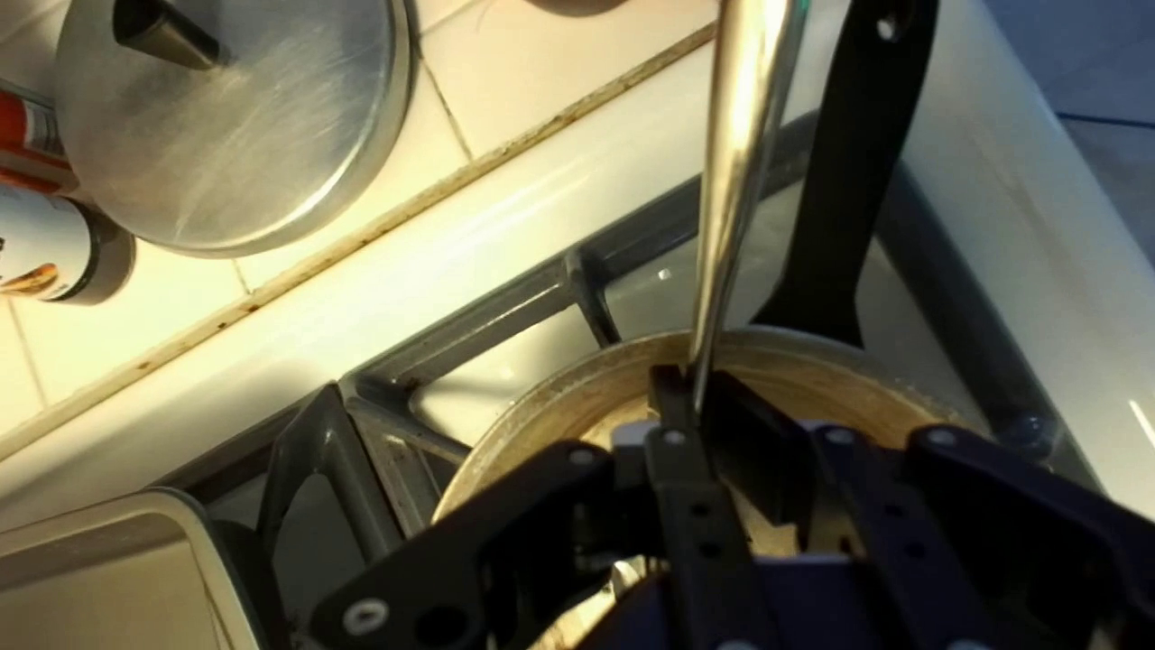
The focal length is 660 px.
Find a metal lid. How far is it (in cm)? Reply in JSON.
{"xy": [263, 127], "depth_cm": 26.1}
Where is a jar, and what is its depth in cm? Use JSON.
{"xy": [50, 248], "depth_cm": 26.3}
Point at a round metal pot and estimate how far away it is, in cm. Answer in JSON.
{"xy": [510, 424], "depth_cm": 17.1}
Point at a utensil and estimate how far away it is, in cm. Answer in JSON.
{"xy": [734, 153], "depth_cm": 11.5}
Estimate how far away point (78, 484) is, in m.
0.31
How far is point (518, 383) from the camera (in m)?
0.27
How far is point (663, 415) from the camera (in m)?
0.14
